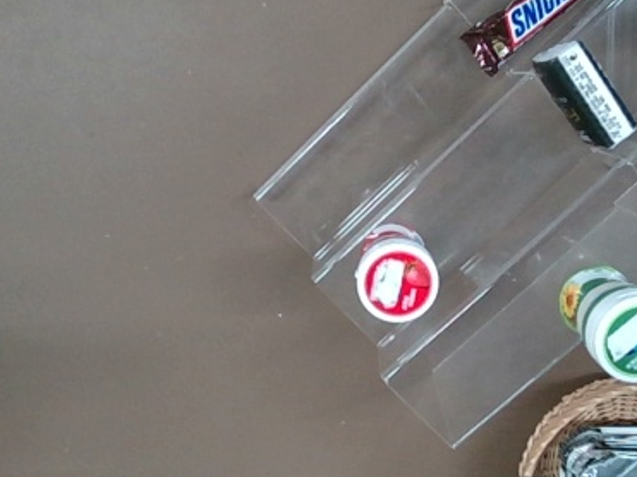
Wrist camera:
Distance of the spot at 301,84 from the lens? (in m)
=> 0.58 m
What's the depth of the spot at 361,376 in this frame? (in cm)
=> 63 cm
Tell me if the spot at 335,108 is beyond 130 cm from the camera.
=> no
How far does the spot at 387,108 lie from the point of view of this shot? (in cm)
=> 58 cm
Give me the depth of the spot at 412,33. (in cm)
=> 57 cm
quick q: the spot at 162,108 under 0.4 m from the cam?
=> no
